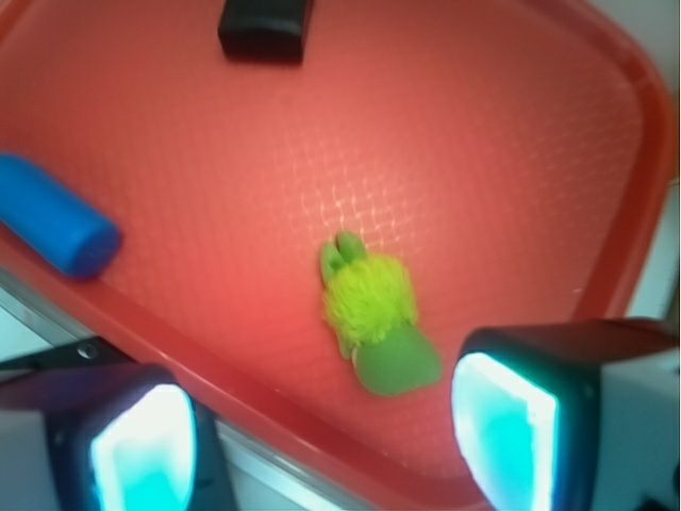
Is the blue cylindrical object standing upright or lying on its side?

Lying on its side

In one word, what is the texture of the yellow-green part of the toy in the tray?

Fuzzy

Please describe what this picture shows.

A red tray holds a green toy with a fuzzy yellow-green middle, a blue cylindrical object and a black block, with the gripper's two glowing fingertips visible at the lower edge.

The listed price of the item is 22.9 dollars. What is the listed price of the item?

22.9 dollars

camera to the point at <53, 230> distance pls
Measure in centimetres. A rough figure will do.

In this image, the depth of the point at <53, 230> is roughly 15 cm.

